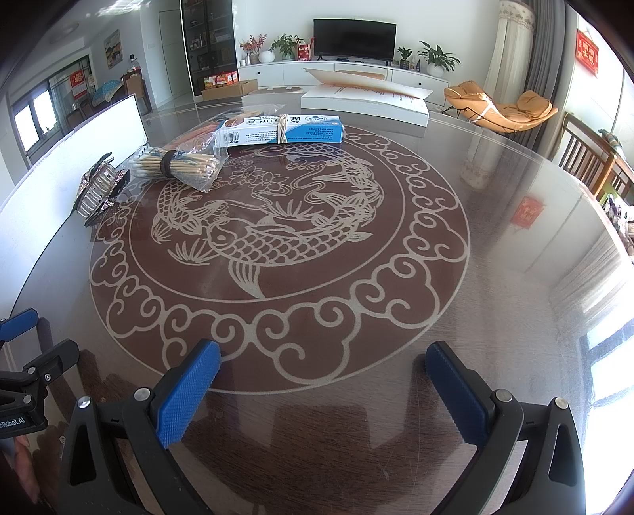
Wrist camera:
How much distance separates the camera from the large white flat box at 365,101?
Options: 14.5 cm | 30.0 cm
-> 30.0 cm
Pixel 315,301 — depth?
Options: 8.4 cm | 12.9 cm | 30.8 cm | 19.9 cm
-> 12.9 cm
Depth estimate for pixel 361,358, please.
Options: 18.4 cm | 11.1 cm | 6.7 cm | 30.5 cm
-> 11.1 cm
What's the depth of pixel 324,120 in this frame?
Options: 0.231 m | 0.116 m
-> 0.231 m
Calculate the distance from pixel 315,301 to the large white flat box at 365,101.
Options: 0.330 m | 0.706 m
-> 0.330 m
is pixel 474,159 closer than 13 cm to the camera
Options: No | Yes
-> No
